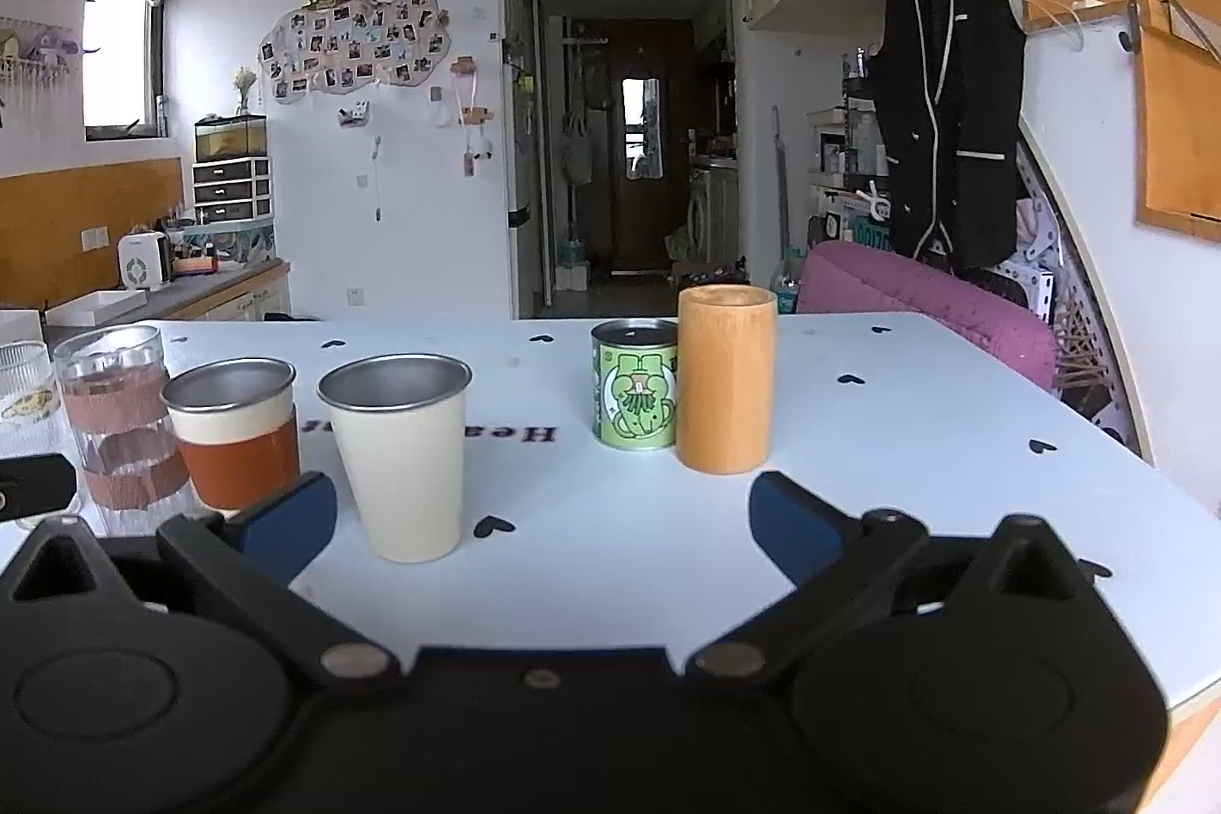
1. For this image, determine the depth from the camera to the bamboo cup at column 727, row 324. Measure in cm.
Around 39.4 cm
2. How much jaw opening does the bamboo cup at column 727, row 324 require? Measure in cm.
Around 6.5 cm
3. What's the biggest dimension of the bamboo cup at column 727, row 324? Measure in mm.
Around 130 mm
